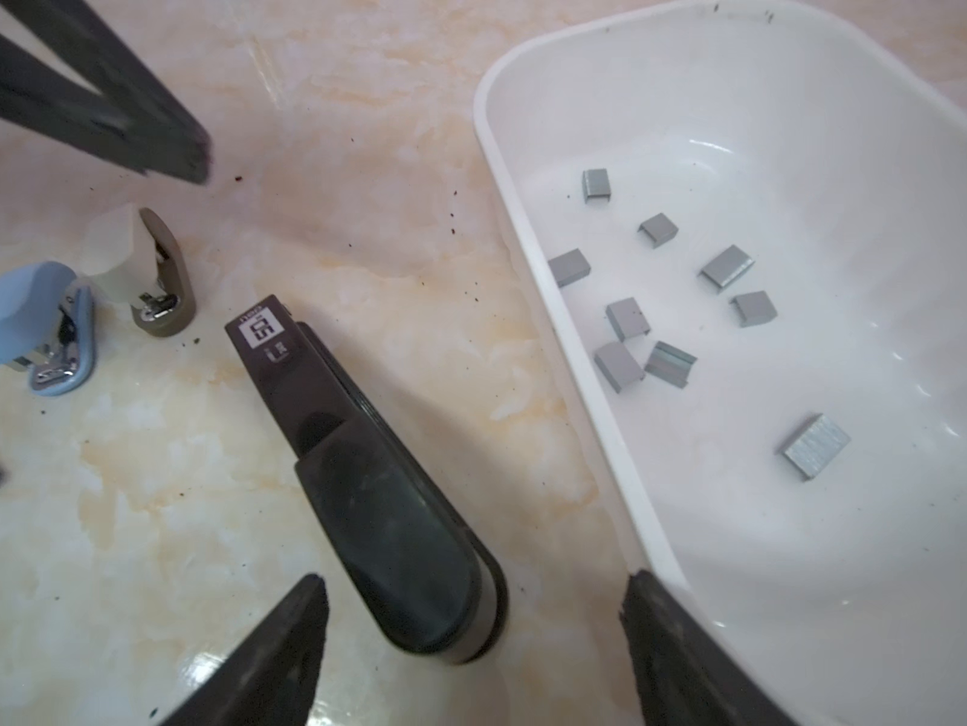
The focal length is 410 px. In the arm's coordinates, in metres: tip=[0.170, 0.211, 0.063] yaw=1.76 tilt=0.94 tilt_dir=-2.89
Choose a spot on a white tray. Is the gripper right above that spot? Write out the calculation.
White tray: pixel (873, 581)
Going straight down, the gripper lands at: (468, 596)
Gap right in the image ≈ 0.135 m
Gap up in the image ≈ 0.003 m
Image right, in the arm's axes = (cos(yaw), sin(yaw)) = (cos(1.76), sin(1.76)) = (-0.188, 0.982)
Image up, in the arm's axes = (-sin(yaw), cos(yaw)) = (-0.982, -0.188)
Move = gap right * image right + gap up * image up = 0.135 * (-0.188, 0.982) + 0.003 * (-0.982, -0.188) = (-0.028, 0.132) m
Goal = tip + move = (0.170, 0.211) + (-0.028, 0.132) = (0.142, 0.343) m
Length of the move = sqrt((-0.028)^2 + 0.132^2) = 0.135 m
Lined up (within 0.02 m)? 0.135 >= 0.02, so no
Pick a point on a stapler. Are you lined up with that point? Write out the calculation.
Stapler: pixel (135, 263)
Going straight down, the gripper lands at: (468, 596)
Gap right in the image ≈ -0.150 m
Gap up in the image ≈ 0.121 m
Image right, in the arm's axes = (cos(yaw), sin(yaw)) = (cos(1.76), sin(1.76)) = (-0.188, 0.982)
Image up, in the arm's axes = (-sin(yaw), cos(yaw)) = (-0.982, -0.188)
Move = gap right * image right + gap up * image up = -0.150 * (-0.188, 0.982) + 0.121 * (-0.982, -0.188) = (-0.091, -0.170) m
Goal = tip + move = (0.170, 0.211) + (-0.091, -0.170) = (0.079, 0.041) m
Length of the move = sqrt((-0.091)^2 + (-0.170)^2) = 0.193 m
Lined up (within 0.02 m)? 0.193 >= 0.02, so no
